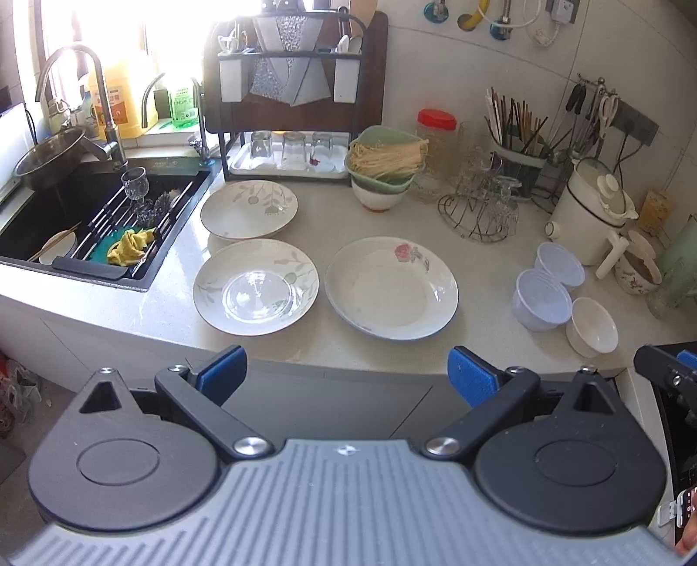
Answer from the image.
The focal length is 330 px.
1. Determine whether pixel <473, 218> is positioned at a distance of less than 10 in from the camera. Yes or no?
No.
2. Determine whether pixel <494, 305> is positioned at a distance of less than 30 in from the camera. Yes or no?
Yes.
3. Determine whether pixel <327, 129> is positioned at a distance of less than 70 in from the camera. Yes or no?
Yes.
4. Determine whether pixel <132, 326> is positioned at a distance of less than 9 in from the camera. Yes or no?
No.
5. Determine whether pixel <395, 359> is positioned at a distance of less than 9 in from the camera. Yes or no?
No.
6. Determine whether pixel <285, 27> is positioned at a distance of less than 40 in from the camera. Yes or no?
Yes.
